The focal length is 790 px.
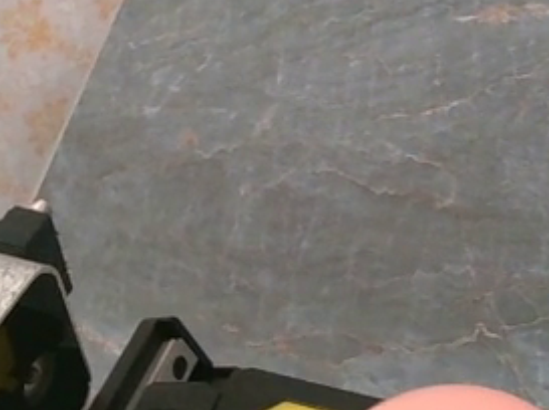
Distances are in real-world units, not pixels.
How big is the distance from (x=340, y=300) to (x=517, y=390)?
11.3 cm

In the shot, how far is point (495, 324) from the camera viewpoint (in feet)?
1.134

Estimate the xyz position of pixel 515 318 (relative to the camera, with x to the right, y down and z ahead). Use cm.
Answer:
(10.6, 5.0, 33.9)

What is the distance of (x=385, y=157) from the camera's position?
0.420m

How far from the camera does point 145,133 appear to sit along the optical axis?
59.4 centimetres

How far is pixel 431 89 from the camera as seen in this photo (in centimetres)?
41.1

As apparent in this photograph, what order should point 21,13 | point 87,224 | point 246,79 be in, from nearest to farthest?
point 246,79 → point 87,224 → point 21,13

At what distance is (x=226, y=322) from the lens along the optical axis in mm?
470

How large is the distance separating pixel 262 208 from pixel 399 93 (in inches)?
4.35

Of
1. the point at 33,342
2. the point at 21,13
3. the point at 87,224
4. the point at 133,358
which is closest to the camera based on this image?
the point at 33,342

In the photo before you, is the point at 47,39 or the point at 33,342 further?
the point at 47,39

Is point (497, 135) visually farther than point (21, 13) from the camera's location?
No

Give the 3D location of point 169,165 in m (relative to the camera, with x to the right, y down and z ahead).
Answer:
(-0.072, -0.028, 0.558)

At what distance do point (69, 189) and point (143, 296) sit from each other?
0.153 m

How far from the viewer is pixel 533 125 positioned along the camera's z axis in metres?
0.360

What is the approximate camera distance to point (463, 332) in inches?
14.00

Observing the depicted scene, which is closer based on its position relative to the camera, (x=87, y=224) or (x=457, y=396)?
(x=457, y=396)

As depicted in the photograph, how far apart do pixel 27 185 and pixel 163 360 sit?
60.6 centimetres

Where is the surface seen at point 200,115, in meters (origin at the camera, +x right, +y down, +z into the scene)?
(-0.051, -0.062, 0.552)

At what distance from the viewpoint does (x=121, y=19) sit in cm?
67.3

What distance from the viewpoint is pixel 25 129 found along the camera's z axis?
75.1 centimetres

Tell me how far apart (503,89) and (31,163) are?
51.5 centimetres

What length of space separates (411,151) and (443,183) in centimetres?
3.0
